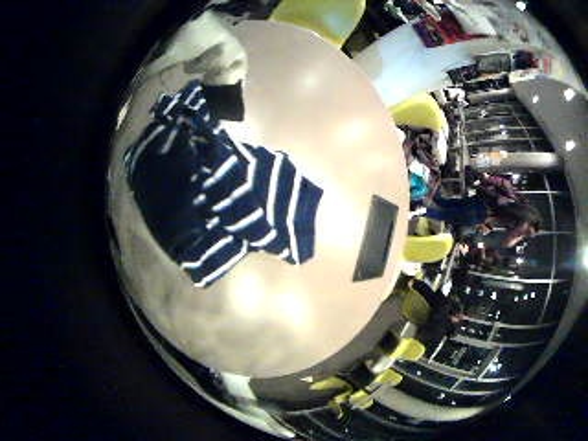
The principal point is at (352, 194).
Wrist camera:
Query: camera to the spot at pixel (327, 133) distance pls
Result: Roughly 0.256 m.
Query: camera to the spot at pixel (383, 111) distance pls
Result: Roughly 0.371 m.
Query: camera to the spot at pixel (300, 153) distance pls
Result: Roughly 0.223 m.
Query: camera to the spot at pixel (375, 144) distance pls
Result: Roughly 0.351 m.
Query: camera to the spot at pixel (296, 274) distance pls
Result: Roughly 0.219 m.
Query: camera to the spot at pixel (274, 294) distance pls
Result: Roughly 0.188 m.
